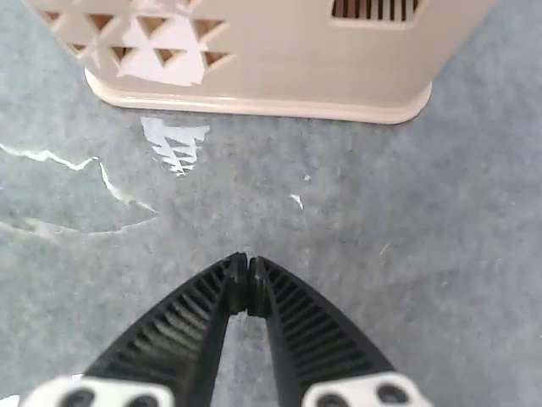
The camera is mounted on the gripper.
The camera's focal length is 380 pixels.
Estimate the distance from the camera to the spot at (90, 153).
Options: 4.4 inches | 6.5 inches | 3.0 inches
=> 6.5 inches
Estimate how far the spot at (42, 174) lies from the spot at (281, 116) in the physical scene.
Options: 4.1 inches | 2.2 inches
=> 4.1 inches
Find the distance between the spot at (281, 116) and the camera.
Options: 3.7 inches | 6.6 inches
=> 6.6 inches
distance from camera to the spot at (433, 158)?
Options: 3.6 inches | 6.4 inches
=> 6.4 inches
